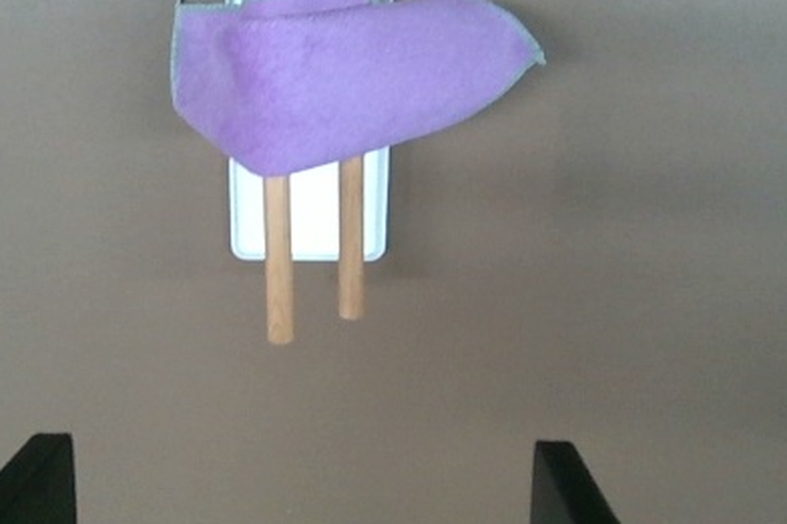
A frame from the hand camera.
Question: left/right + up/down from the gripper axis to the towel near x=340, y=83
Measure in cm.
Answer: 0.2 cm right; 9.5 cm up.

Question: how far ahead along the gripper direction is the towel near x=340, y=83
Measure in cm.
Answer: About 22.4 cm.

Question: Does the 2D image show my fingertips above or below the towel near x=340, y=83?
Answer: Below.

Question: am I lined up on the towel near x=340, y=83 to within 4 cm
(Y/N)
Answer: N

